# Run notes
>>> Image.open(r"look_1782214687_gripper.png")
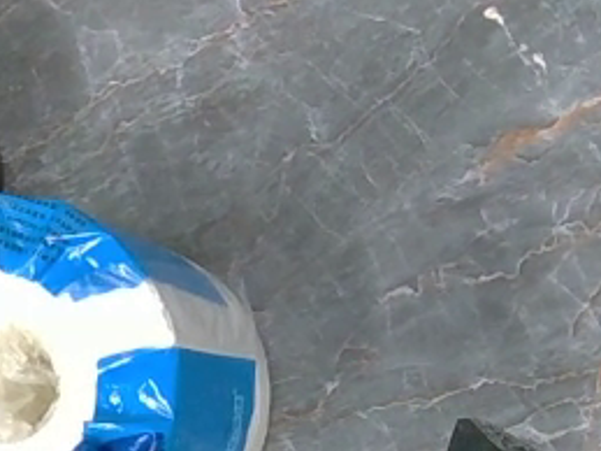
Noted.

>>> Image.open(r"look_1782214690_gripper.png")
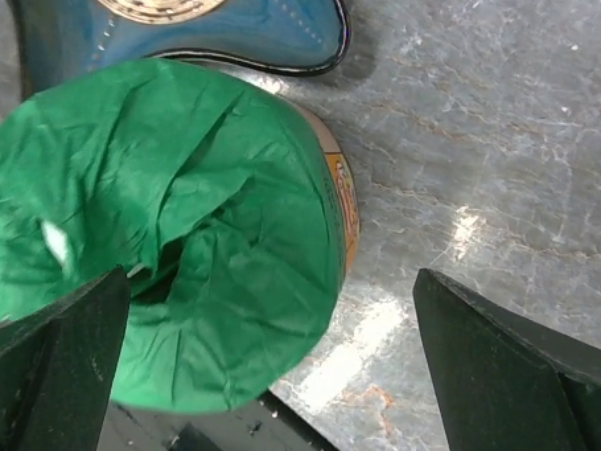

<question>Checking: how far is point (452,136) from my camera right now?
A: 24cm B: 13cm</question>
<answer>A: 24cm</answer>
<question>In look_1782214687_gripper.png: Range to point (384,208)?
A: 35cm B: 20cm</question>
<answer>A: 35cm</answer>
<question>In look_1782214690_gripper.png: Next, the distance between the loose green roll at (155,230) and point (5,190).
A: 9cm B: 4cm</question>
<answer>B: 4cm</answer>
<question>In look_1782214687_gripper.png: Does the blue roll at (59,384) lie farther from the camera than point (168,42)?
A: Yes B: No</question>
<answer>B: No</answer>
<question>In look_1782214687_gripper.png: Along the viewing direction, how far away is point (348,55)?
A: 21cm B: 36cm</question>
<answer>B: 36cm</answer>
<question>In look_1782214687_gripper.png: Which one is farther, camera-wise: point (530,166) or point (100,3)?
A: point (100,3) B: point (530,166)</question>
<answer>A: point (100,3)</answer>
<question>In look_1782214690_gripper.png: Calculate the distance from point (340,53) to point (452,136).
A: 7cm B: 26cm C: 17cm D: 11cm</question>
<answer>A: 7cm</answer>
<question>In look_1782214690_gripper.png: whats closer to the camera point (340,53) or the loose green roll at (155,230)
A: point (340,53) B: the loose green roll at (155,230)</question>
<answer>B: the loose green roll at (155,230)</answer>
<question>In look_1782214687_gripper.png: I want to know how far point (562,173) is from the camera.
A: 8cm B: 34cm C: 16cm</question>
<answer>B: 34cm</answer>
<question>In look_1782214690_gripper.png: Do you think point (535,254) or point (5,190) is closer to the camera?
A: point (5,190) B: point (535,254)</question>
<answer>A: point (5,190)</answer>
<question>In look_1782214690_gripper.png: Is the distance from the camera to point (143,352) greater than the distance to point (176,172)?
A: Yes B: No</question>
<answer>A: Yes</answer>
